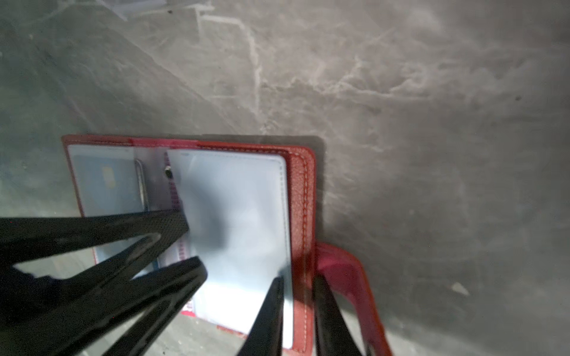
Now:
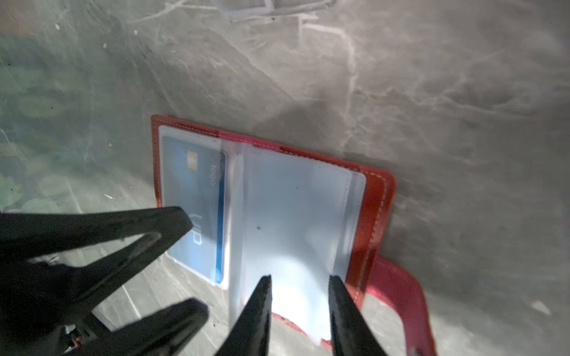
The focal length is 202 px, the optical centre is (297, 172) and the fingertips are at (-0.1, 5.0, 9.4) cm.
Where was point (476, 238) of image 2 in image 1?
[395, 226]
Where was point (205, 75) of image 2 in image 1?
[112, 80]
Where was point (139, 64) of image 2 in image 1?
[41, 73]
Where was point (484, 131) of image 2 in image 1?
[386, 116]
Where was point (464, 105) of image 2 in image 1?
[363, 91]
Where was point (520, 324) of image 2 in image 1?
[444, 307]
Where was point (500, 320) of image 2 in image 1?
[427, 307]
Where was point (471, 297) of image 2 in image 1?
[399, 288]
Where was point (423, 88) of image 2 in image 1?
[324, 76]
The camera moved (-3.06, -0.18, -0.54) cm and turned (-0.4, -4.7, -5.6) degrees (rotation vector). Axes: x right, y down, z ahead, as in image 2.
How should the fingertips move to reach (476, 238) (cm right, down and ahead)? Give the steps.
In image 1: (395, 226)
Lens distortion: small
Corrected for the turn = (395, 226) rotated by (0.4, 4.7, 5.6) degrees = (410, 237)
Disparity in x = 410 - 476 = -66 px
Pixels from centre = 410 - 297 = 113 px
Depth = (focal length · move right - pixels from centre · move ahead) / disparity = (202 · (-3.06) - 113 · (-0.54)) / (-66) = (-618.12 - (-61.02)) / (-66) = -557.1 / (-66) = 8.4 cm
Right of the camera ≈ 7.5 cm
Down from the camera ≈ 2.6 cm
From the fingertips = (right, down, depth) - fingertips = (7.5, 2.6, 8.4) - (-0.1, 5.0, 9.4) = (7.6, -2.4, -1.0) cm
Between the fingers? no
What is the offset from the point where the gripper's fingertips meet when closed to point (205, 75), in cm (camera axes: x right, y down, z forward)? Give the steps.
In image 1: (112, 80)
Lens distortion: small
Corrected for the turn = (112, 80) rotated by (0.4, 4.7, 5.6) degrees = (149, 69)
Disparity in x = 149 - 205 = -56 px
Pixels from centre = 149 - 297 = -148 px
Depth = (focal length · move right - pixels from centre · move ahead) / disparity = (202 · (-3.06) - (-148) · (-0.54)) / (-56) = (-618.12 - 79.92) / (-56) = -698.04 / (-56) = 12.5 cm
Right of the camera ≈ -5.8 cm
Down from the camera ≈ -5.7 cm
From the fingertips = (right, down, depth) - fingertips = (-5.8, -5.7, 12.5) - (-0.1, 5.0, 9.4) = (-5.7, -10.7, 3.1) cm
Between the fingers? no
